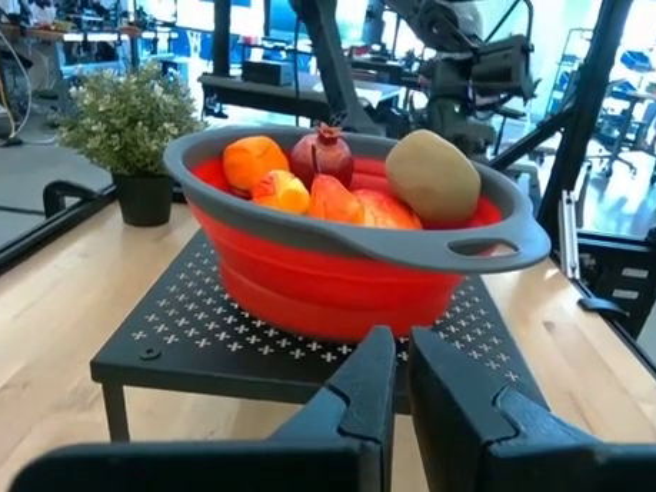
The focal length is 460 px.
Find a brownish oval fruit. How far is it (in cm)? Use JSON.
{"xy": [432, 176], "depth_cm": 28.5}
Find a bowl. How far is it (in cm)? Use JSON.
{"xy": [330, 279], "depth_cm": 20.4}
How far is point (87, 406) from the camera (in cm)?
37.0
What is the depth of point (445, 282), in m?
0.23
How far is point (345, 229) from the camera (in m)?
0.17
